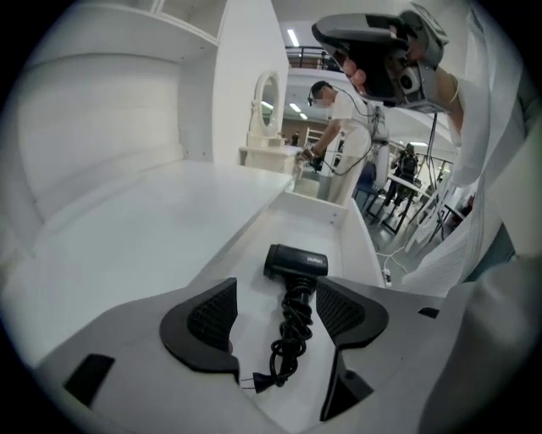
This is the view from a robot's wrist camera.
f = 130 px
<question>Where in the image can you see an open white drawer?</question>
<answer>column 362, row 248</answer>
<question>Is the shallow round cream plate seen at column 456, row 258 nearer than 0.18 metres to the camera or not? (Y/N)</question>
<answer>I can't see the shallow round cream plate here.</answer>
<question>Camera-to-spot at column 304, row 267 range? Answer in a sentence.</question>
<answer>As far as I can tell, the spot at column 304, row 267 is 0.21 metres from the camera.</answer>
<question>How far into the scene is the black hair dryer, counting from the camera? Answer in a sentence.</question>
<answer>Seen from the camera, the black hair dryer lies at a depth of 0.22 metres.</answer>
